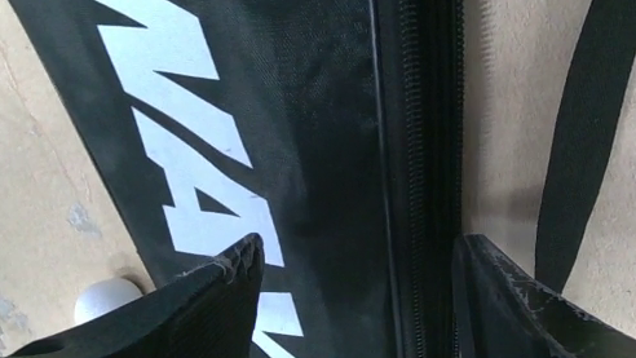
For the strap near (605,70), what's the left/right correction for the gripper (cm)?
5.7 cm right
How far in front of the tool tip does the strap near (605,70) sit along the gripper's axis, ignoring sideways offset (cm)?
Approx. 2.2 cm
